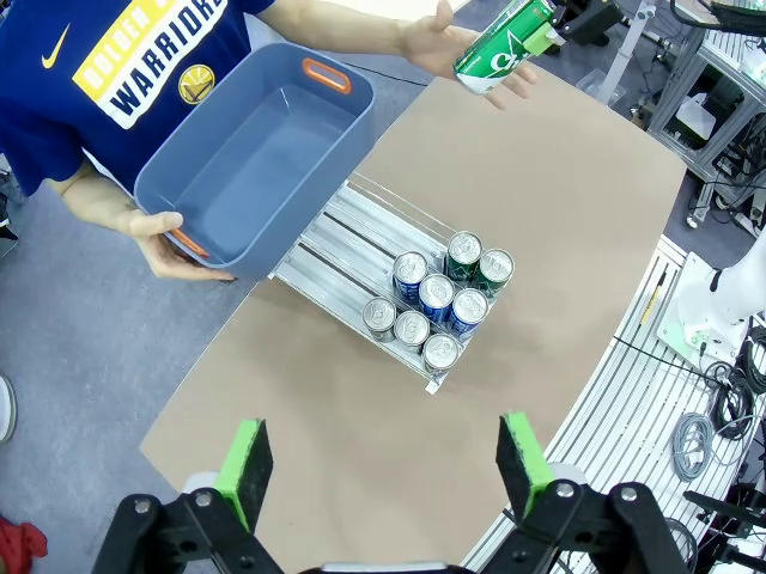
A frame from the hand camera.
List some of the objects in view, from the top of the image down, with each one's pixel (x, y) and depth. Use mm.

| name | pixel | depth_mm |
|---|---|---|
| silver soda can | [462, 258] | 620 |
| silver soda can | [409, 269] | 624 |
| silver soda can | [496, 269] | 612 |
| silver soda can | [436, 292] | 609 |
| silver soda can | [470, 307] | 600 |
| silver soda can | [380, 313] | 626 |
| silver soda can | [412, 328] | 616 |
| silver soda can | [439, 352] | 605 |
| coiled gray cable | [693, 433] | 762 |

